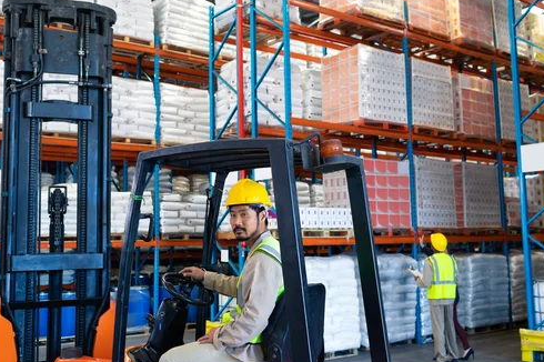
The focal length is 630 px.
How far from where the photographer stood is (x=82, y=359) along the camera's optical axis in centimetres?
327

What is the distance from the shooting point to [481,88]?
1079 cm

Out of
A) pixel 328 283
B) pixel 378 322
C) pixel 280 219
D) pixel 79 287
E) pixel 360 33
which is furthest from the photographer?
pixel 360 33

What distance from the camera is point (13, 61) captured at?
3.60 m

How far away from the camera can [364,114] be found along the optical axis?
894 cm

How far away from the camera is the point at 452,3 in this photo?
10468 millimetres

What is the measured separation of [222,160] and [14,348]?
145 cm

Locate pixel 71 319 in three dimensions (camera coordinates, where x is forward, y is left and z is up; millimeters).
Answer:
(8964, 2878, -1985)

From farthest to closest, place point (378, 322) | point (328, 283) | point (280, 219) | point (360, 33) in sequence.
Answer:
point (360, 33) → point (328, 283) → point (378, 322) → point (280, 219)

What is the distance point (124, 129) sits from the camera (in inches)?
389

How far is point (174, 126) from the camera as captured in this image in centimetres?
1059

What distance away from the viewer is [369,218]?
312 centimetres

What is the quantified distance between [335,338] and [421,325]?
5.94ft

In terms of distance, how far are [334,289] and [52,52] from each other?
5.57 m

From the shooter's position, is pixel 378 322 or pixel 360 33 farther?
pixel 360 33

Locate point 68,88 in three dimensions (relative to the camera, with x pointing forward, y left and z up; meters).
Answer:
(8.93, 2.93, 1.33)

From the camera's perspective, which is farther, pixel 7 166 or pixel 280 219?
pixel 7 166

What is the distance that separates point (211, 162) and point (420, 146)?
863 centimetres

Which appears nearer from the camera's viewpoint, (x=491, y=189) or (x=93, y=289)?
(x=93, y=289)

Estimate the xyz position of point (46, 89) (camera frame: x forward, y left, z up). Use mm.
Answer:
(8530, 3111, 1261)

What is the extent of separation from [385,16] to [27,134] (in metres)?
6.95

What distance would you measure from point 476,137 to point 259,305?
29.0 ft

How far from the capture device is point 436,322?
765 cm
